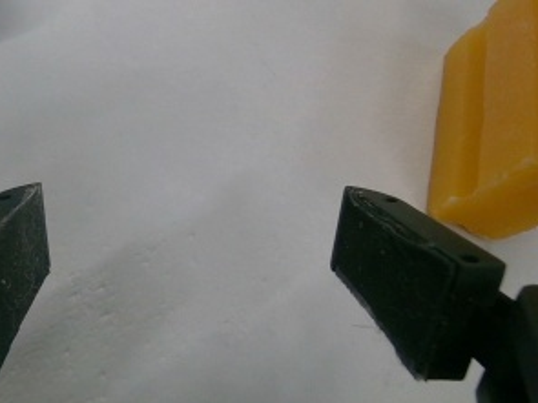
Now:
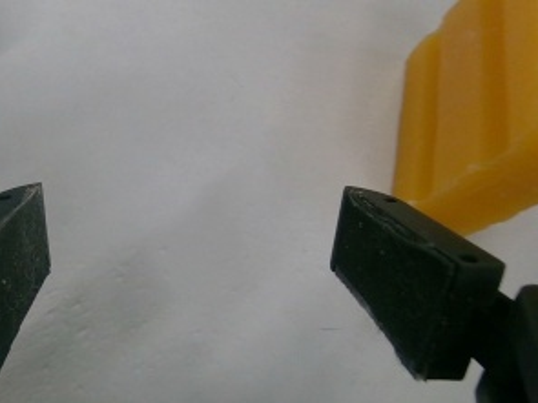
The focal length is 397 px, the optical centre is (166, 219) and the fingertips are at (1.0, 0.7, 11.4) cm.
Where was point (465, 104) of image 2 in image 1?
[517, 96]
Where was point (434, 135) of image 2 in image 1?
[479, 130]
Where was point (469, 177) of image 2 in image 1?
[522, 172]
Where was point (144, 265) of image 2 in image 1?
[171, 251]
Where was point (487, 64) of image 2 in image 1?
out of view
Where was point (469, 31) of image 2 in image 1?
[521, 22]
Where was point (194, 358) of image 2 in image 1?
[221, 349]
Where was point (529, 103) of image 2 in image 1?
out of view
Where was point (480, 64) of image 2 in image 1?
[536, 54]
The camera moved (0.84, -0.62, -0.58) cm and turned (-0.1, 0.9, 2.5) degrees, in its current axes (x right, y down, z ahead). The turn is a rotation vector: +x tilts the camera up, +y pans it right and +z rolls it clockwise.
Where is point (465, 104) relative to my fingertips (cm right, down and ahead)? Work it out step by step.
Match in image 1: (517, 96)
Lens distortion: small
With the camera's turn undone = (517, 96) rotated by (0.1, -0.9, -2.5) degrees = (501, 82)
Shift in x = 501 - 465 = 36 px
Pixels from centre = 501 - 166 = 335 px
Depth = (focal length * move right - pixels from centre * move ahead) / shift = (397 * 0.84 - 335 * (-0.58)) / 36 = (333.48 - (-194.3)) / 36 = 527.78 / 36 = 14.7 cm
Right of the camera = (x - centre x) * depth / focal length = (465 - 166) * 14.7 / 397 = 11.1 cm
Down from the camera = (y - centre y) * depth / focal length = (104 - 219) * 14.7 / 397 = -4.3 cm
From the fingertips = (right, down, depth) - fingertips = (11.1, -4.3, 14.7) - (1.0, 0.7, 11.4) = (10.1, -5.0, 3.3) cm
Between the fingers? no
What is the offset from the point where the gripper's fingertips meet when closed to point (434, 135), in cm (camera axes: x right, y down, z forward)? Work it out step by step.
Match in image 1: (479, 130)
Lens distortion: small
With the camera's turn undone = (479, 130) rotated by (0.1, -0.9, -2.5) degrees = (465, 117)
Shift in x = 465 - 434 = 31 px
Pixels from centre = 465 - 166 = 299 px
Depth = (focal length * move right - pixels from centre * move ahead) / shift = (397 * 0.84 - 299 * (-0.58)) / 31 = (333.48 - (-173.42)) / 31 = 506.9 / 31 = 16.4 cm
Right of the camera ~ 11.3 cm
Down from the camera ~ -3.5 cm
From the fingertips = (right, down, depth) - fingertips = (11.3, -3.5, 16.4) - (1.0, 0.7, 11.4) = (10.3, -4.2, 5.0) cm
Between the fingers? no
